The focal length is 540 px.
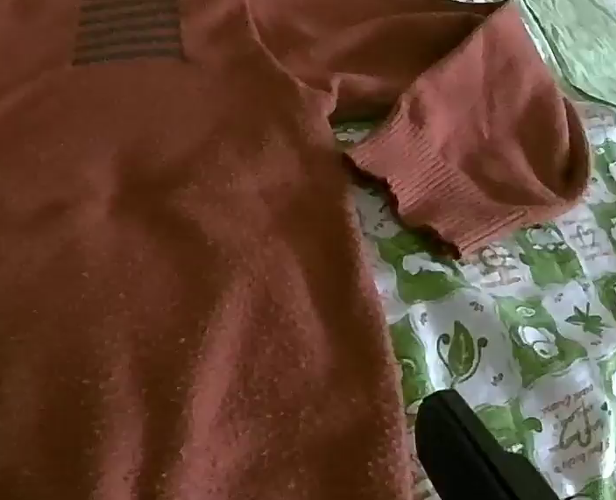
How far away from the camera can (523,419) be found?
0.650 ft

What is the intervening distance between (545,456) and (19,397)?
0.20m

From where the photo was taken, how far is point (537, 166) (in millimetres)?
307

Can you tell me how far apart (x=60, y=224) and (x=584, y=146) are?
1.024 feet

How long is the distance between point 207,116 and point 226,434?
0.17 metres

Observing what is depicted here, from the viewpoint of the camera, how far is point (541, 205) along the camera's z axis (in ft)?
0.90

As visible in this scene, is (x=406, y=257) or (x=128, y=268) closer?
(x=128, y=268)

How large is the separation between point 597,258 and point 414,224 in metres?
0.12

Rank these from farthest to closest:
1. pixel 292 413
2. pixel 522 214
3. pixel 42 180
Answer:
pixel 522 214 > pixel 42 180 > pixel 292 413

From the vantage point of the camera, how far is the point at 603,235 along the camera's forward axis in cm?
28.8

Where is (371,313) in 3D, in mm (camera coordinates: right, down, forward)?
(25, 24, 207)

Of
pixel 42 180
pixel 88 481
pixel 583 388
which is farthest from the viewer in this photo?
pixel 42 180

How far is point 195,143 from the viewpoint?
26.1 centimetres

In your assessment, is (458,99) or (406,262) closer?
(406,262)

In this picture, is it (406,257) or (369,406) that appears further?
(406,257)

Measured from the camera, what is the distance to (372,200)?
262 mm

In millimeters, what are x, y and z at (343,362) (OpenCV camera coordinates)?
(14, 41, 194)

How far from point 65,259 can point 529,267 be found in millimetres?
216

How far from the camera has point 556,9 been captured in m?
0.50

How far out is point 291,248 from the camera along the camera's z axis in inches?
8.84

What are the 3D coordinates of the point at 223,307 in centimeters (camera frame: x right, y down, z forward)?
(-3.1, 2.2, 19.9)

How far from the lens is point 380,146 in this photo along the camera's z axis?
10.61 inches

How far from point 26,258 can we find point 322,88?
18.3 cm
